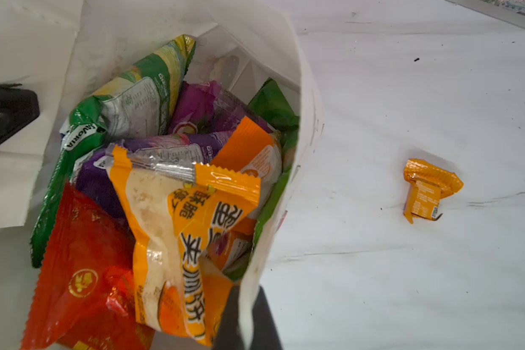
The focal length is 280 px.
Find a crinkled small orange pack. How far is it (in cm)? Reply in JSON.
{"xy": [436, 183], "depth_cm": 36.6}
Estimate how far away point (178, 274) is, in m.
0.130
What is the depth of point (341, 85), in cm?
42.8
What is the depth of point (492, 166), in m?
0.383
